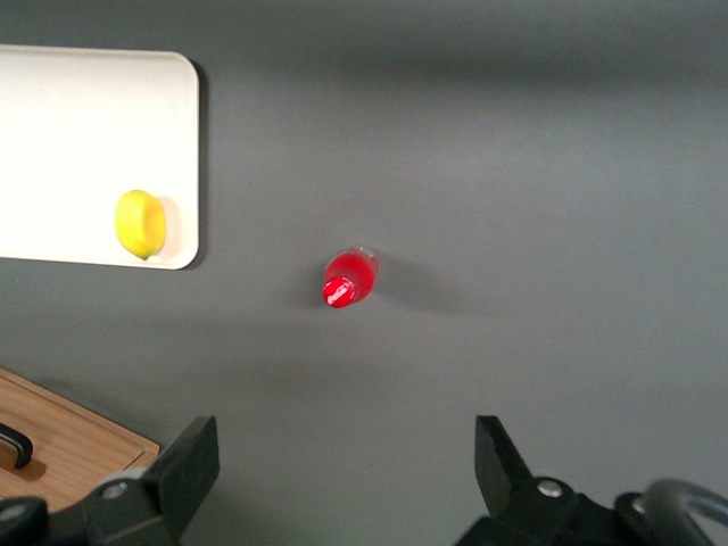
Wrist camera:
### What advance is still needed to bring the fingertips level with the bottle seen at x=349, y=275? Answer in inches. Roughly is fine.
About 12 in.

